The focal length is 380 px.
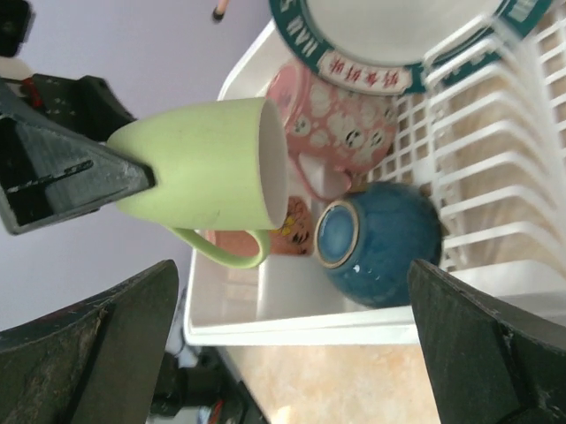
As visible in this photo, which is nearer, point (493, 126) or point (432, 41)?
point (493, 126)

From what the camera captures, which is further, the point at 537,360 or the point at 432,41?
the point at 432,41

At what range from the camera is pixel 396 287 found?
0.310 meters

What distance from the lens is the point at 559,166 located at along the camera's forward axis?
249 millimetres

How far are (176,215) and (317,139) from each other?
17.9 centimetres

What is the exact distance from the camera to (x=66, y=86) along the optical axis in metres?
0.289

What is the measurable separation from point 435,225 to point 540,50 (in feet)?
0.507

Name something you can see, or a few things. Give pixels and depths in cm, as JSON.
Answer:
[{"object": "blue bowl", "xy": [375, 238], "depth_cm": 30.5}, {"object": "plate", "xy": [389, 26], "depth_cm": 31.1}]

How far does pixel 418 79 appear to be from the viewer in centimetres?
34.3

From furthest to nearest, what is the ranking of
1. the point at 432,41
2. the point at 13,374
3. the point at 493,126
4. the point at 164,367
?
the point at 164,367
the point at 432,41
the point at 493,126
the point at 13,374

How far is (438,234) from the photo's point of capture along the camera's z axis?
31.3cm

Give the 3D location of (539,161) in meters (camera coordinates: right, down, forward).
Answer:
(0.174, -0.035, 0.248)

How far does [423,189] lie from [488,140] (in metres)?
0.090

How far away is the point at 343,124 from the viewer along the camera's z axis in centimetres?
36.1

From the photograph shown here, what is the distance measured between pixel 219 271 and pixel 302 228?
0.100 metres

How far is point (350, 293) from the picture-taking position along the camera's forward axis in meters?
0.329

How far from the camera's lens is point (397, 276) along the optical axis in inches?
12.10

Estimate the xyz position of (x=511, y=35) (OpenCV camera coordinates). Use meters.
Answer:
(0.173, -0.134, 0.278)
